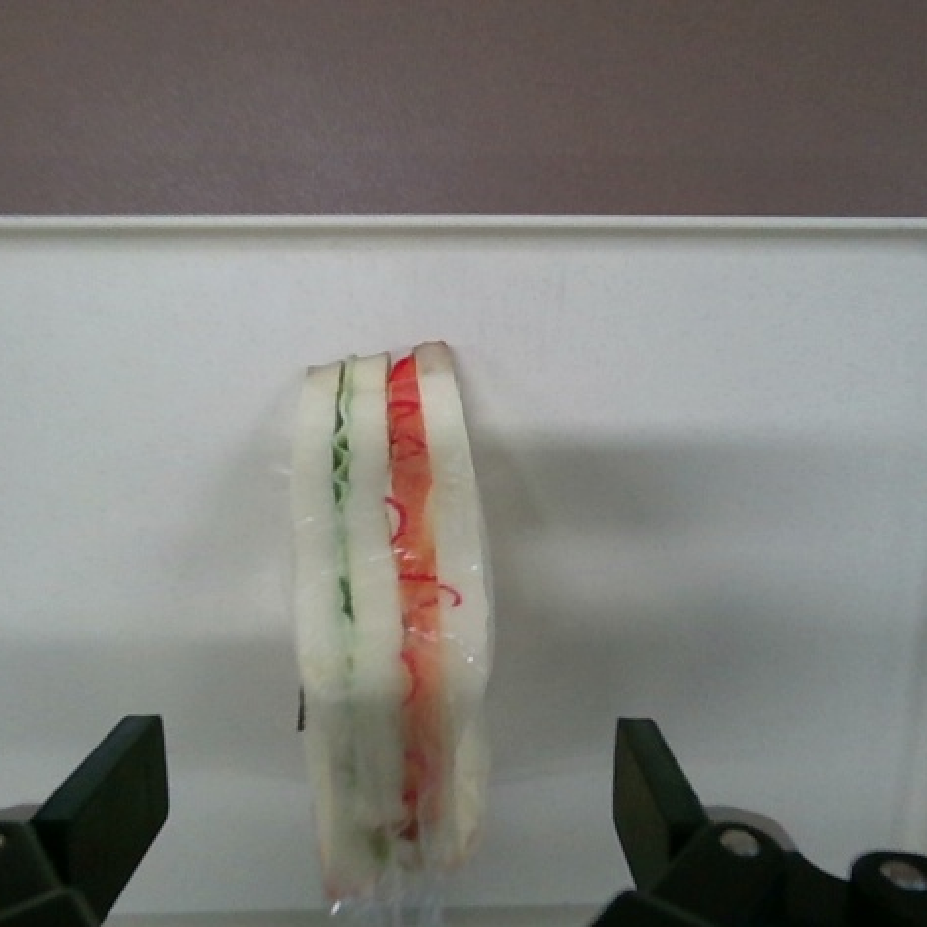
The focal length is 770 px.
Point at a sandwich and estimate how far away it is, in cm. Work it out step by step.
Pixel: (395, 614)
Opposite edges: (297, 648), (493, 635)
Span in pixels = sqrt((493 - 297)^2 + (648 - 635)^2) = 196 px
Actual span ≈ 4.7 cm
Depth = focal length * actual span / span in pixels = 770 * 4.7 / 196 = 18.5 cm
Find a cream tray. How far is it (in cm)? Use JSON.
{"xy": [764, 496], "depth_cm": 25.7}
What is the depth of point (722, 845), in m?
0.103
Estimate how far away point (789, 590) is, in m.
0.265
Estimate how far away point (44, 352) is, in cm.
24.2
